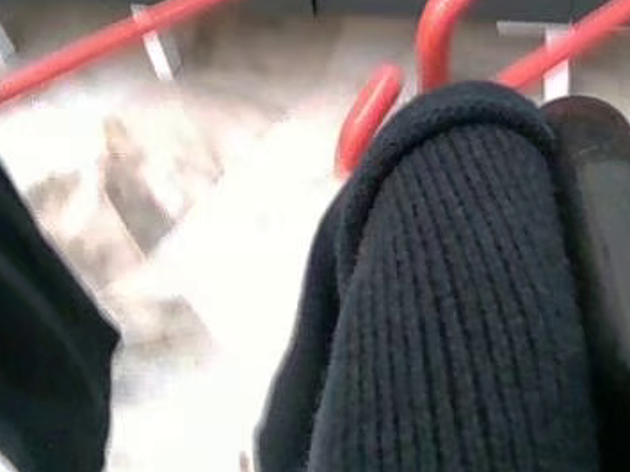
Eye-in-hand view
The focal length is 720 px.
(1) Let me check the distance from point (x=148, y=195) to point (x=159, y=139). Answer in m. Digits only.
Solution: 0.131
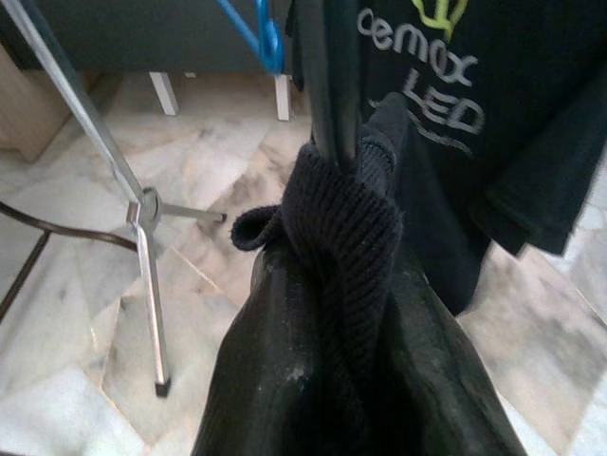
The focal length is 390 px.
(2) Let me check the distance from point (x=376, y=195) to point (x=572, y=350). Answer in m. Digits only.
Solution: 0.926
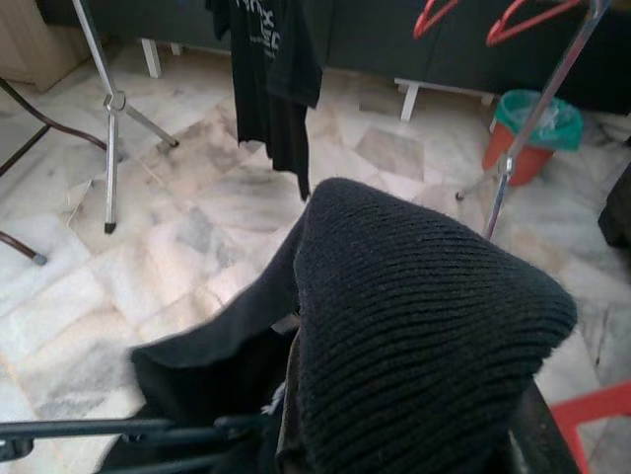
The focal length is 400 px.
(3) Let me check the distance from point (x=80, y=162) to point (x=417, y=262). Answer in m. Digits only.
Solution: 1.511
